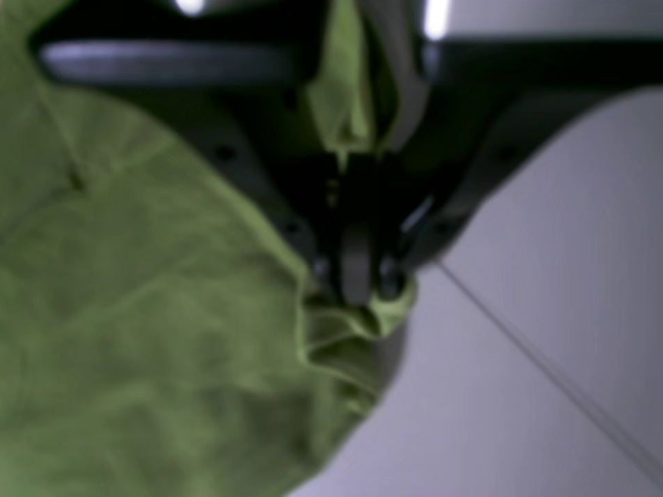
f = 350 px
distance from camera to the surface at (603, 192)?
Answer: Roughly 11.6 centimetres.
Distance of the surface at (66, 241) from the lens?
Answer: The depth is 17.7 centimetres.
Work out how far the surface at (90, 188) is from the camera's viewpoint.
Answer: Roughly 17.6 centimetres.
